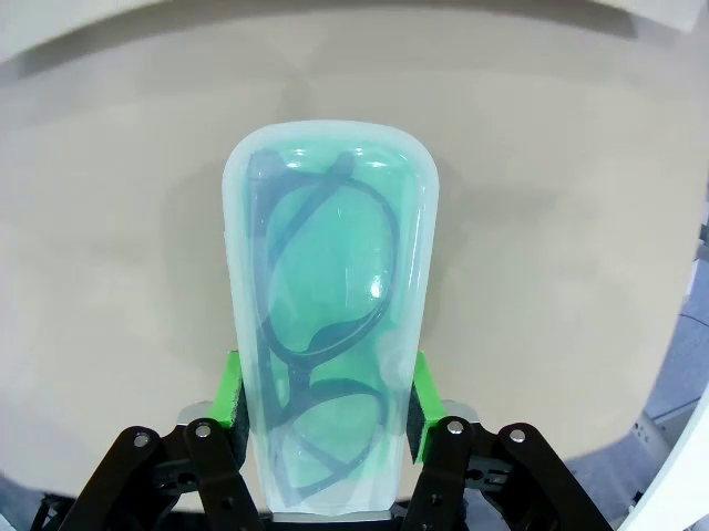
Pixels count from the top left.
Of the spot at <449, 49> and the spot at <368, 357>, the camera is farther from the spot at <449, 49>.
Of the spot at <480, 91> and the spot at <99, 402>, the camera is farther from the spot at <99, 402>.
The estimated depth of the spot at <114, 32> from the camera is 12.5 centimeters.
